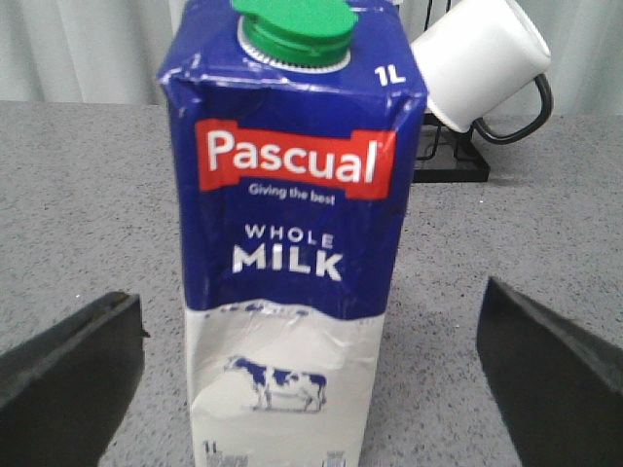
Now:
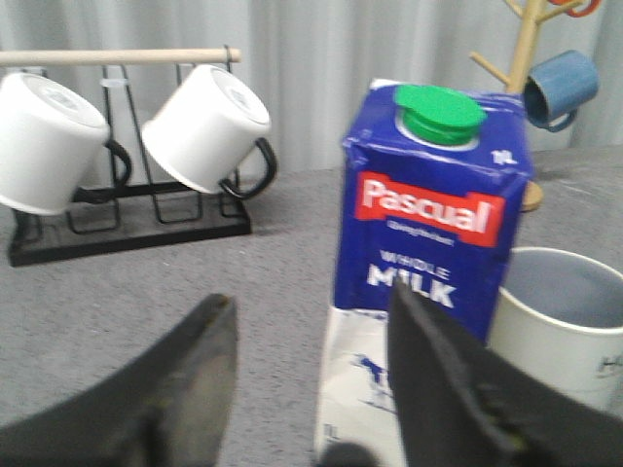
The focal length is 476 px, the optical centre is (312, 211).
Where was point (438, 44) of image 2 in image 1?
out of view
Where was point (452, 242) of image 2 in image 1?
moved
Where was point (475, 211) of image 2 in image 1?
moved
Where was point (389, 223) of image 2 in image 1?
moved
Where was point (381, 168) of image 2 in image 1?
moved
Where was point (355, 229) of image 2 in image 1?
moved
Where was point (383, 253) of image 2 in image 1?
moved
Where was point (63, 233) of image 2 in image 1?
hidden
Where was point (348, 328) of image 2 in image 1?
moved
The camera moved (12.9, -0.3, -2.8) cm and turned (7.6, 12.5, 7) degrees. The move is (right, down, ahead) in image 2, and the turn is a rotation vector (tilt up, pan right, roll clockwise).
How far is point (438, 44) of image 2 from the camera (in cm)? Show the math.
Match in image 1: out of view, so can't triangulate
Depth ≈ 66.1 cm
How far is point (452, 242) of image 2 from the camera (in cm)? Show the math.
Match in image 1: it moved, so can't triangulate
Depth ≈ 18.8 cm
